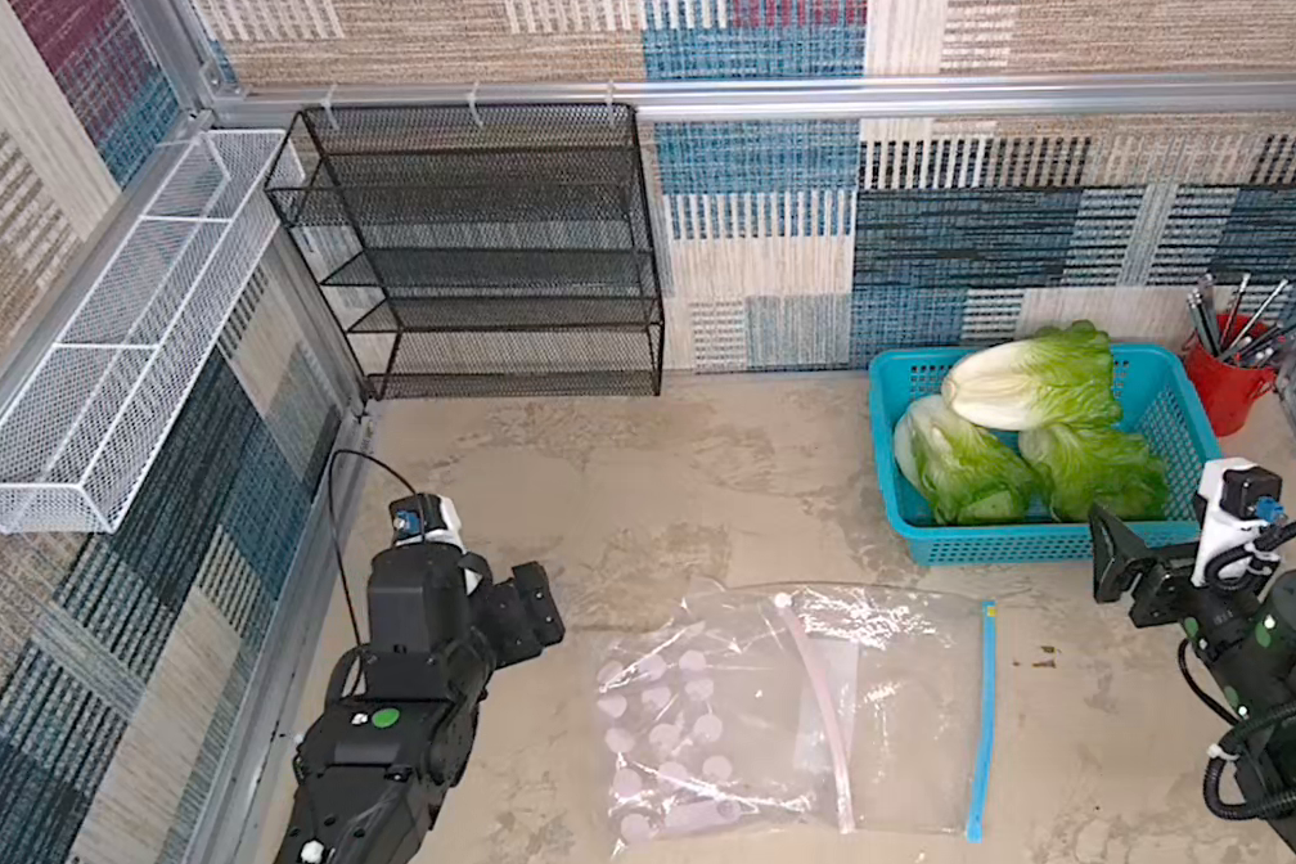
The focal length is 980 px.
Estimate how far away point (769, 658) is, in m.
0.97
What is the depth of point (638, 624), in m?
1.01
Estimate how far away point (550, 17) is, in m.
0.91
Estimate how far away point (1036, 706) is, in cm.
95.5
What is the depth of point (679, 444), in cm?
117.5
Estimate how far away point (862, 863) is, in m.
0.86
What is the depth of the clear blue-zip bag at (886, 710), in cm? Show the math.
Actual span ≈ 24.5 cm
Opposite edges: (882, 832), (891, 587)
Apparent span = √((891 - 882)² + (832 - 587)²) = 245 px
Depth = focal length × actual span / apparent span = 980 × 24.5 / 245 = 98.0 cm
